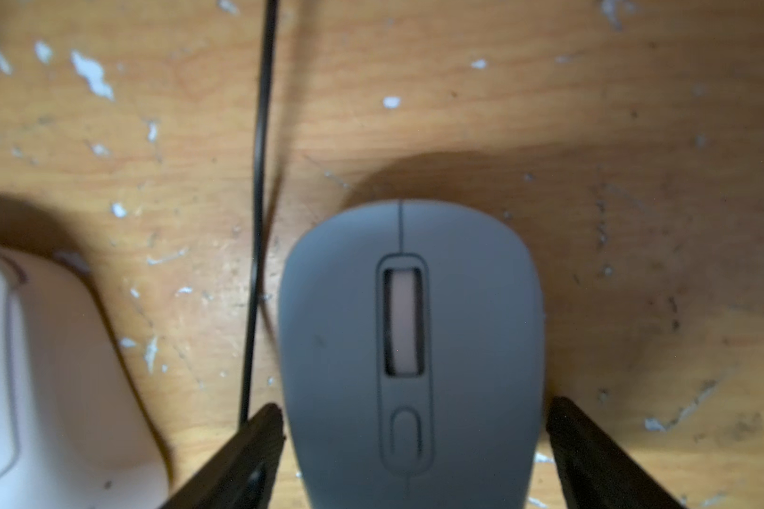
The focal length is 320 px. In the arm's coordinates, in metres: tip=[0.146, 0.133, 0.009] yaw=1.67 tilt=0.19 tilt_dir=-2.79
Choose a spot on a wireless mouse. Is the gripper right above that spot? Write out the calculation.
Wireless mouse: pixel (55, 455)
Where the gripper would land: (425, 409)
Gap right in the image ≈ -0.094 m
Gap up in the image ≈ 0.002 m
Image right, in the arm's axes = (cos(yaw), sin(yaw)) = (cos(1.67), sin(1.67)) = (-0.099, 0.995)
Image up, in the arm's axes = (-sin(yaw), cos(yaw)) = (-0.995, -0.099)
Move = gap right × image right + gap up × image up = -0.094 × (-0.099, 0.995) + 0.002 × (-0.995, -0.099) = (0.007, -0.094) m
Goal = tip + move = (0.146, 0.133) + (0.007, -0.094) = (0.153, 0.039) m
Distance to move = √(0.007² + (-0.094)²) = 0.094 m
Lined up (within 0.02 m)? 0.094 ≥ 0.02, so no
